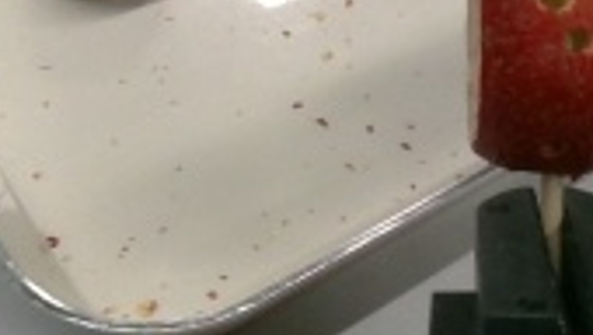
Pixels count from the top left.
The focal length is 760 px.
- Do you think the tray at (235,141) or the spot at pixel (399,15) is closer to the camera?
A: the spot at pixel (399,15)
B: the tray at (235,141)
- B
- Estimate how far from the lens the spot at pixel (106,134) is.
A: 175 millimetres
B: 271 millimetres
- A
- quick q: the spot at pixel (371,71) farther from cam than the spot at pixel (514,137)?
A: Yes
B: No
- A
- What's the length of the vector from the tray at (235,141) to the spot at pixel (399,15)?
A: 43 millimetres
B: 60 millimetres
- B
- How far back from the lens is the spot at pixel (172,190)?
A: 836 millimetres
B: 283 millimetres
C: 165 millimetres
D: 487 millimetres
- C
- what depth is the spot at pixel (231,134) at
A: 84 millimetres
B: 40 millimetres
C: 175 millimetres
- C
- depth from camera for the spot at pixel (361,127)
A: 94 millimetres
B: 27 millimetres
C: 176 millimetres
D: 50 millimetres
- C
